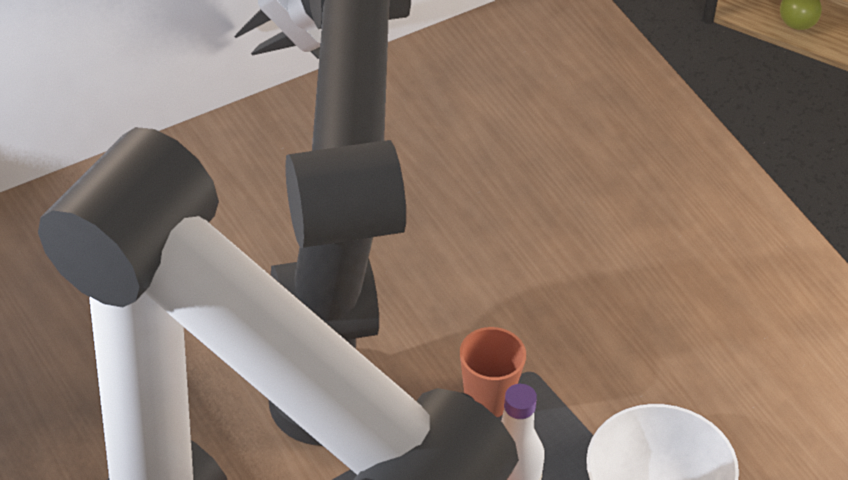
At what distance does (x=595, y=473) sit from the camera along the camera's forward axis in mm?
2485

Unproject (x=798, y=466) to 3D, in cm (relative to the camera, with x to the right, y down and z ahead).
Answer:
(39.5, 23.9, 253.4)

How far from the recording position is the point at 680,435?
2.531m

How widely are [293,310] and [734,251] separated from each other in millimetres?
887

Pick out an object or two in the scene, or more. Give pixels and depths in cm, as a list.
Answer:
- cup (491, 365): 256.5 cm

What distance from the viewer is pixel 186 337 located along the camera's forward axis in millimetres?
2608

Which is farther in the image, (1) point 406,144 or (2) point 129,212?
(1) point 406,144

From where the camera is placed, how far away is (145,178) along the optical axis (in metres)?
1.932

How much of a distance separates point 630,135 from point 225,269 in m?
0.983

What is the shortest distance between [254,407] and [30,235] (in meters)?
0.348

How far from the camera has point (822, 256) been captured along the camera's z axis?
2.723m

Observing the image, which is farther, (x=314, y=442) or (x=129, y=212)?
(x=314, y=442)

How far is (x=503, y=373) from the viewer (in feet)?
8.417

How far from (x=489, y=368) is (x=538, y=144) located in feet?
1.171

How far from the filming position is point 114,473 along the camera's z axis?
7.235ft

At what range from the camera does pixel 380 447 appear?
196.6 cm

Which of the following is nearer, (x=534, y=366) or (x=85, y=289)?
(x=85, y=289)

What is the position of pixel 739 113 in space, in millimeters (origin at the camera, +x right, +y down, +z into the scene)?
(522, -209, 3969)
